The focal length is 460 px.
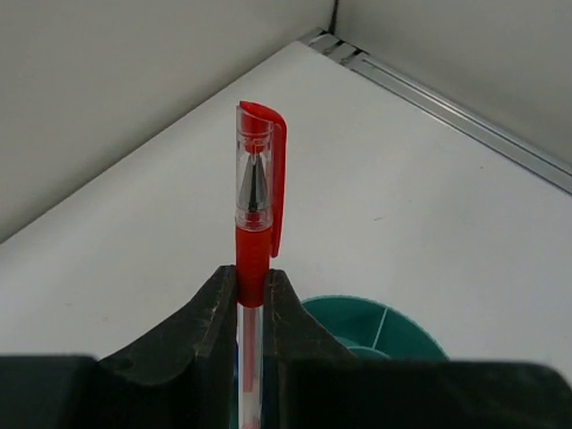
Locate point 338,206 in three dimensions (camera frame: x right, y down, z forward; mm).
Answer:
(53, -8, 468)

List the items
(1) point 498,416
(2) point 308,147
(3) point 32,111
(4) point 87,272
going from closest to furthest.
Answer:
(1) point 498,416, (3) point 32,111, (4) point 87,272, (2) point 308,147

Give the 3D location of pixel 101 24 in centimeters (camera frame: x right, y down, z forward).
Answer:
(-14.6, -15.1, 35.9)

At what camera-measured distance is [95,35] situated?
1.183 ft

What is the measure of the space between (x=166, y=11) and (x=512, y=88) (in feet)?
1.468

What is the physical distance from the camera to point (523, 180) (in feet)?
1.717

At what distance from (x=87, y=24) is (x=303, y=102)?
26.4 centimetres

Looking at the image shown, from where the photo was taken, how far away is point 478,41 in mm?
596

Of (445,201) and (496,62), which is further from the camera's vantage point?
(496,62)

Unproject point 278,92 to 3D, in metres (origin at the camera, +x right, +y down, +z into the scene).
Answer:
(-0.009, -0.146, 0.553)

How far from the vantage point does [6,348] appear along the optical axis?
345 millimetres

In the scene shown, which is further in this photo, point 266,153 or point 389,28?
point 389,28

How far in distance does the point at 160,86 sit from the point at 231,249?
184 mm

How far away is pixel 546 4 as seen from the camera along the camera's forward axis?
0.527 m

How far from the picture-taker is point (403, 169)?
50.8 centimetres

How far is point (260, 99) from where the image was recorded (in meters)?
0.539

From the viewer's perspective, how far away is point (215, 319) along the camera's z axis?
0.326 feet

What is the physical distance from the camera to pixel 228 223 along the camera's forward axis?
438 mm

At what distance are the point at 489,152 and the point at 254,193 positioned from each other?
0.489m

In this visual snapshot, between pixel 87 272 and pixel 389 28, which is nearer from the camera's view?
pixel 87 272

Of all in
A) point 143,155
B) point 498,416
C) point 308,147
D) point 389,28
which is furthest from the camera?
point 389,28

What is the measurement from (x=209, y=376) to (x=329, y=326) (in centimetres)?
25.0

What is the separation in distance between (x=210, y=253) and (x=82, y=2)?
0.225m
